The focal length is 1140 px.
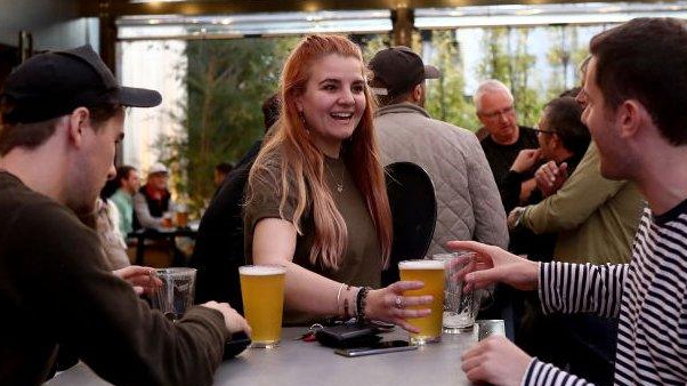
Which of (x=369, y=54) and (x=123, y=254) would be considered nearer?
(x=369, y=54)

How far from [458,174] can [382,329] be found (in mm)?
1451

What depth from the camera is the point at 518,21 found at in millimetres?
11971

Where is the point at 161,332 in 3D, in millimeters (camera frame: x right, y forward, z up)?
(-287, 1801, -221)

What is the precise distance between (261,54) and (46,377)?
10893 millimetres

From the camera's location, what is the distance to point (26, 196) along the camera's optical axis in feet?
5.79

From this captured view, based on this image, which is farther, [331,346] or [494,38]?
[494,38]

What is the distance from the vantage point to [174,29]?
42.5 ft

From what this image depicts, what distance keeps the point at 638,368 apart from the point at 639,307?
0.10 metres

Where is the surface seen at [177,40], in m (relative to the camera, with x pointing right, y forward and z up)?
(-1.87, 12.96, 1.72)

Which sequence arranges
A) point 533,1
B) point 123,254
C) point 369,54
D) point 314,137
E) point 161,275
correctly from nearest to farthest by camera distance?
point 161,275 → point 314,137 → point 369,54 → point 123,254 → point 533,1

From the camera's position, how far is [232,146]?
503 inches

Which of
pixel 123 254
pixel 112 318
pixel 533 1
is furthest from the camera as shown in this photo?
pixel 533 1

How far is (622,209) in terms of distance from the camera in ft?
13.7

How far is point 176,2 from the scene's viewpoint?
1285 cm

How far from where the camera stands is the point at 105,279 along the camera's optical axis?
1.74 metres

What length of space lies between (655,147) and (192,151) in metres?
11.2

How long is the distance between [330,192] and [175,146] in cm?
1029

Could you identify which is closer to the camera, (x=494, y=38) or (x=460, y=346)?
(x=460, y=346)

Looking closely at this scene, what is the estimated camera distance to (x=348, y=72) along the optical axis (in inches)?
115

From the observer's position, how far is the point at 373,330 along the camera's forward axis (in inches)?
93.0

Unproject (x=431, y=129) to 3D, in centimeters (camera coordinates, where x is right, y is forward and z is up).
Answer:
(30, 391, 22)

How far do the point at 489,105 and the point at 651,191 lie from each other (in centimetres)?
377
